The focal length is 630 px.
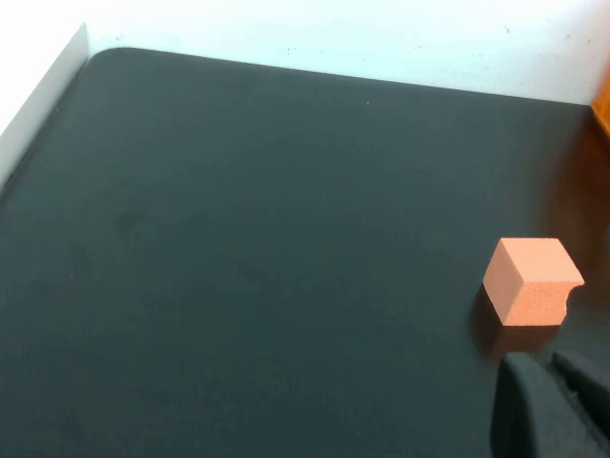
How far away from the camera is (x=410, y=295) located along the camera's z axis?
396mm

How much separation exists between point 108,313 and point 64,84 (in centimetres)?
28.0

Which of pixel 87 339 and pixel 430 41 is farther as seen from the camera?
pixel 430 41

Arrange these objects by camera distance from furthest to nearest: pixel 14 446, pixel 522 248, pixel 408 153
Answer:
pixel 408 153 → pixel 522 248 → pixel 14 446

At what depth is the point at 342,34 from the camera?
1.944 ft

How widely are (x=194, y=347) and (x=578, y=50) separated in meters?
0.463

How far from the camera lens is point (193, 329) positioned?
0.354m

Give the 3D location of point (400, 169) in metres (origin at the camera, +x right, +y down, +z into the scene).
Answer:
(0.077, -0.048, 0.509)

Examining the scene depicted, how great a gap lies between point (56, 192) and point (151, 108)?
0.438 ft

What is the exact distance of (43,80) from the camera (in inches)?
20.12

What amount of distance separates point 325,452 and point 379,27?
412 mm

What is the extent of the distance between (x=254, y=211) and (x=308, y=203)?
0.137 feet

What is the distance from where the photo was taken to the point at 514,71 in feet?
1.998

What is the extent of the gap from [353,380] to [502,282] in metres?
0.117

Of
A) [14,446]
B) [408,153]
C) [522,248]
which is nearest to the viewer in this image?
[14,446]

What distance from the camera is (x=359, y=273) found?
1.332 feet

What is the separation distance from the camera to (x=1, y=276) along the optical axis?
14.58 inches

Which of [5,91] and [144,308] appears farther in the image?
[5,91]

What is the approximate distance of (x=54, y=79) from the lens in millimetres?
532

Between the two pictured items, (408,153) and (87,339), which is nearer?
(87,339)

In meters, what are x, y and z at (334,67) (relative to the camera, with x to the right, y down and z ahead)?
(0.028, -0.157, 0.614)

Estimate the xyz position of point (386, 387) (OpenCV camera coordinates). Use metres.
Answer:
(0.044, 0.085, 0.337)

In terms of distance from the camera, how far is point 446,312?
38.7 cm
